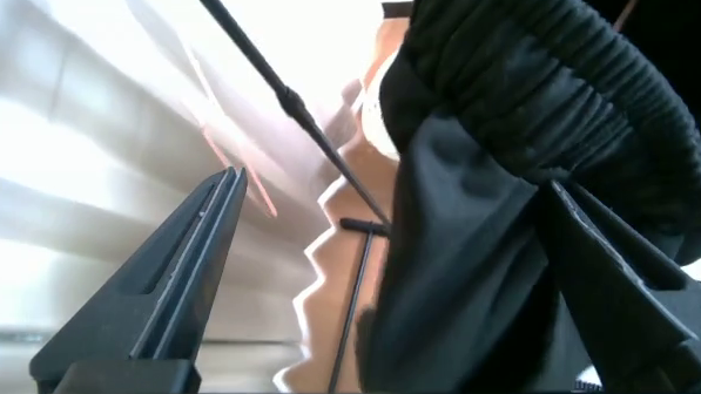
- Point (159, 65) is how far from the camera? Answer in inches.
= 27.3
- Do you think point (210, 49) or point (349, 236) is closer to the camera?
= point (210, 49)
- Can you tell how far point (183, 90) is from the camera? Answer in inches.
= 29.8
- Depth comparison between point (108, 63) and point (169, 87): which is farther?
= point (169, 87)
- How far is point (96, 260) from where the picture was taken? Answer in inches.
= 25.8
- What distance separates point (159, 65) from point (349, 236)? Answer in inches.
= 34.5
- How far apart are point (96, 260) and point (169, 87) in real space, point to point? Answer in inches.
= 13.0
